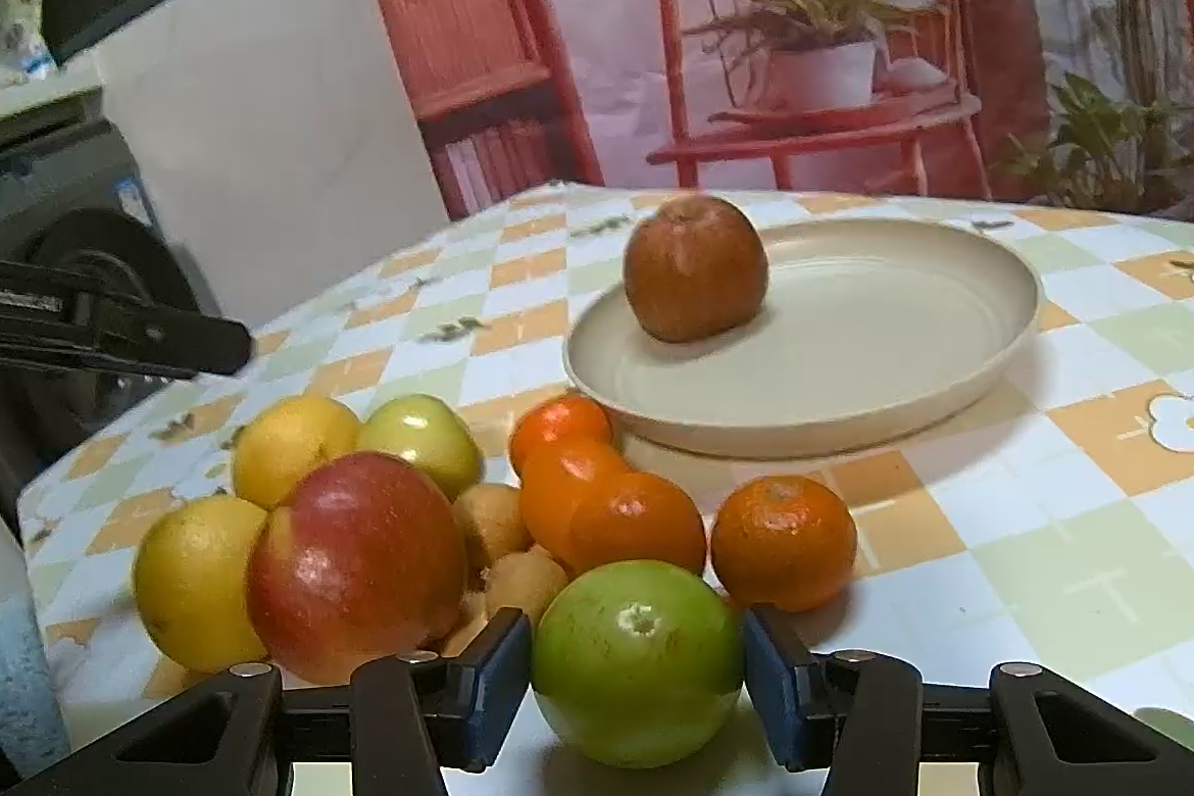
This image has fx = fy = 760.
> distance camera the brown apple at column 695, row 268
Give it in inches. No need to be exact.
12 inches
> how far is it the green fruit at column 637, row 661 to the brown apple at column 695, row 268
Give it in inches. No need to be exact.
9 inches
> Exceeds 3.8 inches in width: the brown apple at column 695, row 268? Reply YES or NO.
NO
